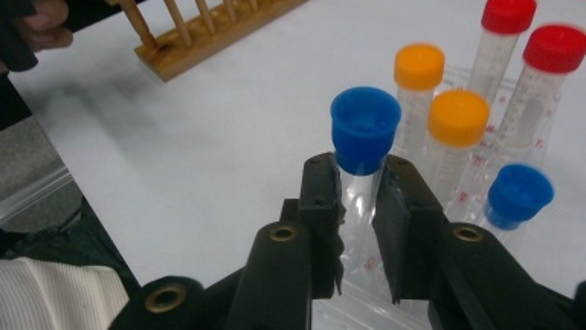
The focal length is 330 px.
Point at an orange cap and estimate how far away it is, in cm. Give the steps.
Position in the image: (418, 57)
Endpoints: (396, 66), (443, 66)
Size in the image = 443 - 396 = 47 px
Physical size ≈ 1.9 cm
Depth = focal length × physical size / size in the image = 330 × 1.9 / 47 = 13.3 cm
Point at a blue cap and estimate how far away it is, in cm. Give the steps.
Position in the image: (519, 194)
Endpoints: (490, 220), (539, 172)
Size in the image = √((539 - 490)² + (220 - 172)²) = 69 px
Physical size ≈ 2.2 cm
Depth = focal length × physical size / size in the image = 330 × 2.2 / 69 = 10.5 cm
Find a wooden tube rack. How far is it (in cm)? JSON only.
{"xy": [171, 52], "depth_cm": 36.3}
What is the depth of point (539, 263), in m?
0.200
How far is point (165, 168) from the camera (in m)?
0.280
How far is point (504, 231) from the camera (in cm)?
11.3
